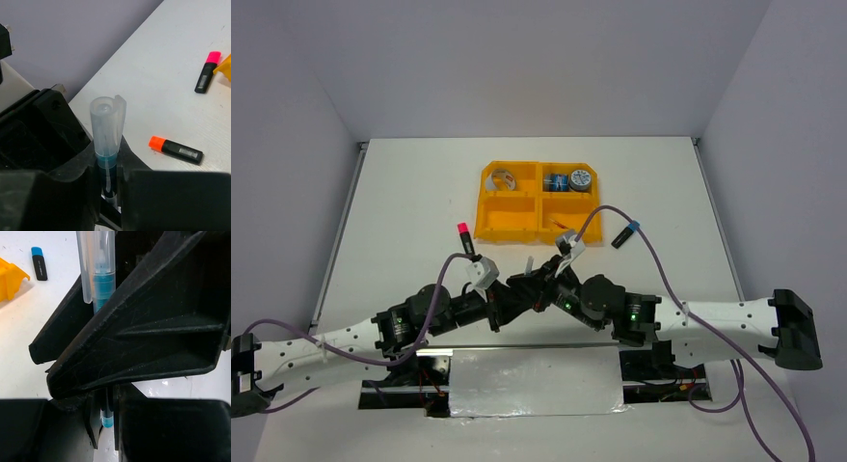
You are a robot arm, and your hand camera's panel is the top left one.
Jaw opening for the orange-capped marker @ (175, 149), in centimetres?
2.6 centimetres

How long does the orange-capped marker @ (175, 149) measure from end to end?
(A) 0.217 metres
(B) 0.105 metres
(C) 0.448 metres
(B) 0.105 metres

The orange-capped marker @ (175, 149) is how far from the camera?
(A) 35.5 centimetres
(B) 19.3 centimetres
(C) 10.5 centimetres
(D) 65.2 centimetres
(A) 35.5 centimetres

